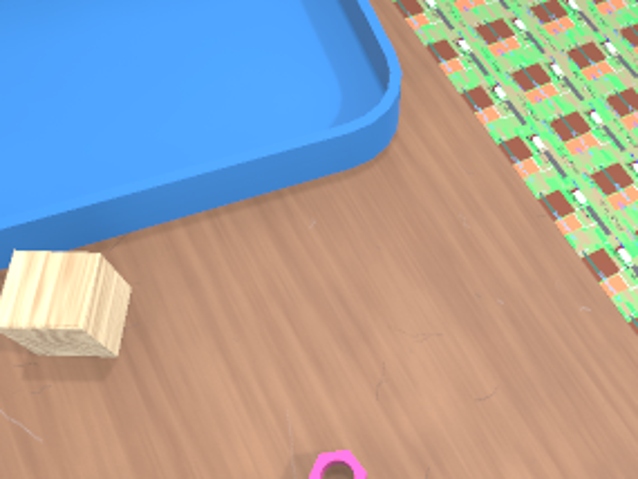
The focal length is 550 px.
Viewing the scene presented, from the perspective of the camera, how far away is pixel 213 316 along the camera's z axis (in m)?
0.24

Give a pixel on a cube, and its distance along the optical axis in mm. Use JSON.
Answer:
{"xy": [63, 303], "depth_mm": 216}

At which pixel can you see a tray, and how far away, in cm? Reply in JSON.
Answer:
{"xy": [57, 92], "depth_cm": 31.2}

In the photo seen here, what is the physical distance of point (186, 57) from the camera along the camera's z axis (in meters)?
0.32

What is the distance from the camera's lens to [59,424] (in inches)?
8.81

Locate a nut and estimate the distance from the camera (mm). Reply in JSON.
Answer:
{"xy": [334, 462], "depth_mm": 198}

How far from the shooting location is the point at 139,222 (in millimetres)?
266

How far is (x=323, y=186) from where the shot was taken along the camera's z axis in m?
0.27
